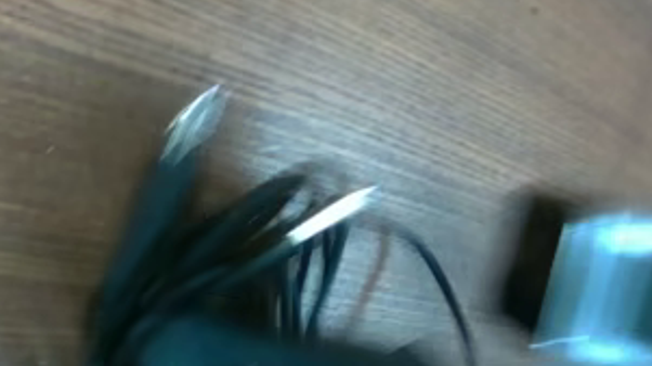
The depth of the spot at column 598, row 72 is 0.37 metres.
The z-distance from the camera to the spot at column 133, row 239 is 0.21 metres.
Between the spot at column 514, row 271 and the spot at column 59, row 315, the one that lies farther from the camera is the spot at column 514, row 271.
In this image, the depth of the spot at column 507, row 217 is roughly 0.34 metres.
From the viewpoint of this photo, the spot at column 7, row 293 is 0.19 metres away.
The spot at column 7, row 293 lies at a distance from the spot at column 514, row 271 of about 0.24 metres.
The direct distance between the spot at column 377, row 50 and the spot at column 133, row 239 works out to 0.12 metres.
